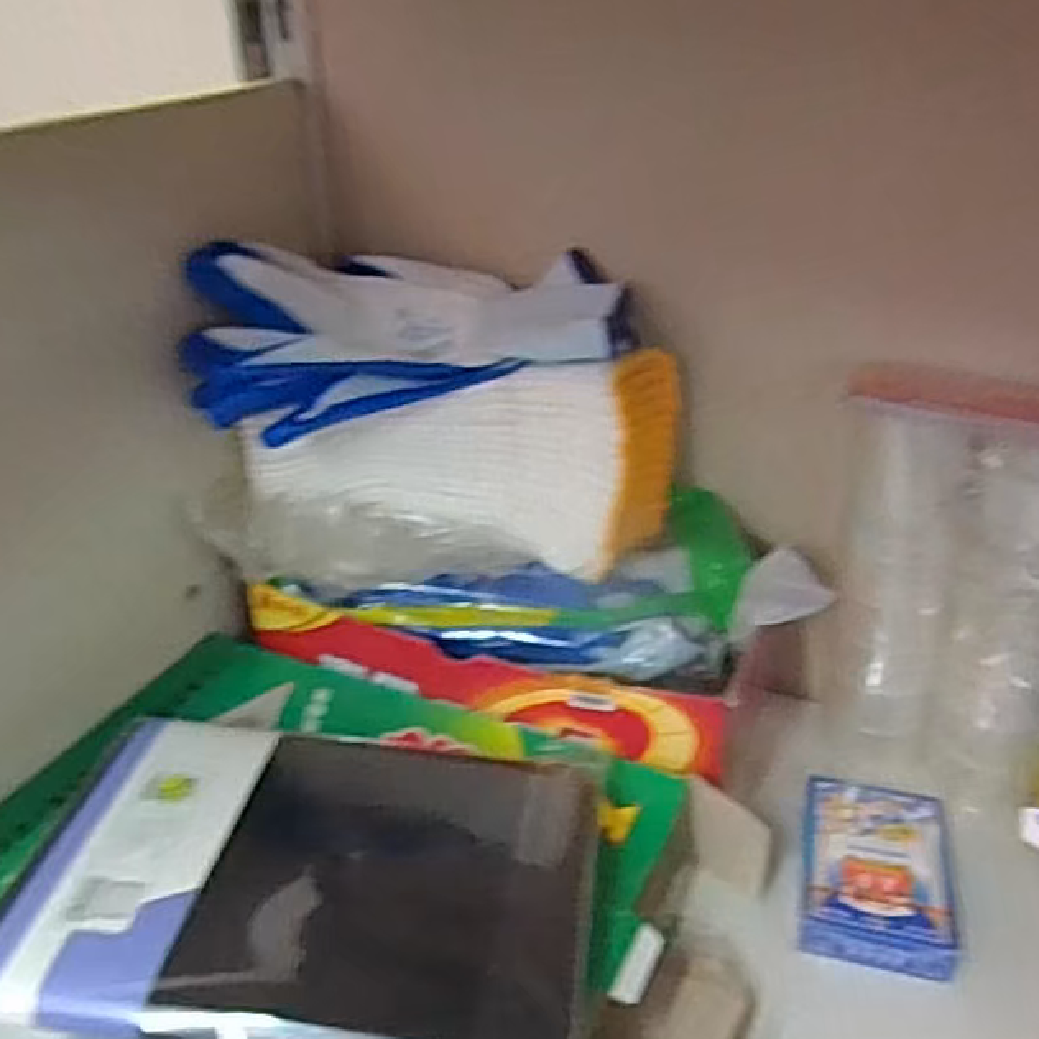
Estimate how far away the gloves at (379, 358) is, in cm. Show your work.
Opposite edges: (185, 337), (632, 349)
Physical size ~ 22.0 cm
Apparent size = sqrt((632 - 185)**2 + (349 - 337)**2) = 447 px
Focal length ~ 1040 px
Distance = focal length * physical size / apparent size = 1040 * 22.0 / 447 = 51.2 cm
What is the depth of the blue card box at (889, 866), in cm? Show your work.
Opposite edges: (881, 787), (881, 970)
Physical size ~ 8.0 cm
Apparent size = 970 - 787 = 183 px
Distance = focal length * physical size / apparent size = 1040 * 8.0 / 183 = 45.5 cm
